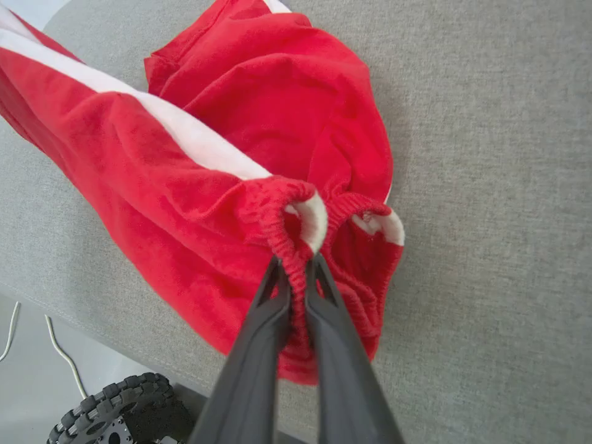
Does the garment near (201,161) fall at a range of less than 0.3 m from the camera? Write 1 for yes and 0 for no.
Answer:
1
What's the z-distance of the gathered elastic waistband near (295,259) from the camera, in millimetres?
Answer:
Depth: 89 mm.
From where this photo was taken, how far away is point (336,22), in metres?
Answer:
Approximately 0.22 m.
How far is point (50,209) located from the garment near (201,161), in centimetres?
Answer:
Around 29 cm, point to point.
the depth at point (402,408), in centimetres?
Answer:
About 16 cm from the camera.
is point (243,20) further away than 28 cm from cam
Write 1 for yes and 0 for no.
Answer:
0
